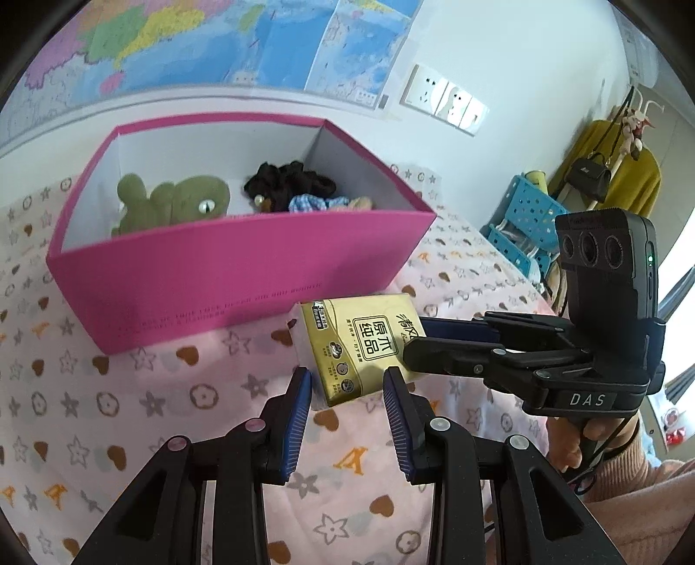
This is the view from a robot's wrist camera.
Query: Depth estimate for the green plush toy at [173, 204], please. Answer in a sentence.
Result: Along the camera's viewing axis, the green plush toy at [173, 204] is 19.9 cm out.
Query: How far are the green plush toy at [173, 204] and the yellow tissue pack at [360, 343] from each other? Reply in plain English.
Result: Straight-line distance, the green plush toy at [173, 204] to the yellow tissue pack at [360, 343]: 21.6 cm.
Query: Range to the yellow tissue pack at [360, 343]? Answer in a sentence.
Result: The yellow tissue pack at [360, 343] appears at a camera distance of 12.9 cm.
Query: Checking: how far is the pink cloth at [130, 404] from my camera right now? Answer in a sentence.
Result: The distance from the camera to the pink cloth at [130, 404] comes out to 13.2 cm.
Query: Can you measure the pink cloth at [130, 404] to the spot at [436, 126]? Answer in a sentence.
Result: A string stretched from the pink cloth at [130, 404] to the spot at [436, 126] would measure 62.3 cm.
Query: Of the pink box at [243, 278] and the spot at [341, 145], which lies nearer to the camera? Answer in a sentence.
Result: Of the pink box at [243, 278] and the spot at [341, 145], the shallower in depth is the pink box at [243, 278].
Query: Looking from the camera, how much further away is the spot at [311, 264] than the spot at [364, 356]? Answer in a sentence.
Result: The front-to-back separation from the spot at [364, 356] back to the spot at [311, 264] is 6.7 cm.
Query: How much further away from here is the spot at [436, 126] than the spot at [153, 134]? Answer in a sentence.
Result: Along the optical axis, the spot at [436, 126] is offset behind the spot at [153, 134] by 22.7 cm.
